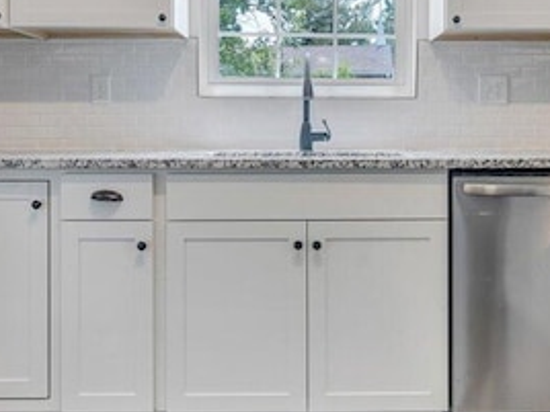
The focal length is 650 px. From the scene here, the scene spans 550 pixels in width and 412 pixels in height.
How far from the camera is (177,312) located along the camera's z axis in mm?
2199

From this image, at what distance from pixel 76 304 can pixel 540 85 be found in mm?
2012

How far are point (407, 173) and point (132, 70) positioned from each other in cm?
130

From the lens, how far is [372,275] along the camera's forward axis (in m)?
2.16

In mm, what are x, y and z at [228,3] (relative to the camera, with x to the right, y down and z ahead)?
(-202, -907, 2813)

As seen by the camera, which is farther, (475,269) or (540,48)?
(540,48)

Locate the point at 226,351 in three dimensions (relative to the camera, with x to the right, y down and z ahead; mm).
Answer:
(-150, 465, 2206)

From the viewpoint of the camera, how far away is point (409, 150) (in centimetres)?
271

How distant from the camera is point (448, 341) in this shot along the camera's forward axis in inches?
85.4

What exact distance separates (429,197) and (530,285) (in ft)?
1.42

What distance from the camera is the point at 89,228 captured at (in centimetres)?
219

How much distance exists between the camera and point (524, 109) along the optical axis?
105 inches

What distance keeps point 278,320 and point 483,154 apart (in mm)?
901

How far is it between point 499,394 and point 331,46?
1545mm

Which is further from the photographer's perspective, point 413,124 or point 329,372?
point 413,124

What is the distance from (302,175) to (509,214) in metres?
0.69

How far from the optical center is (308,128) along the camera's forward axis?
2538 mm

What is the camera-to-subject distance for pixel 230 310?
86.3 inches

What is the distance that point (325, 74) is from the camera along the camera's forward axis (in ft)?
9.16

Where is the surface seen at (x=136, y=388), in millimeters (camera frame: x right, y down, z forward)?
(-444, 583, 2239)

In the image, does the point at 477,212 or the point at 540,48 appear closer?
the point at 477,212
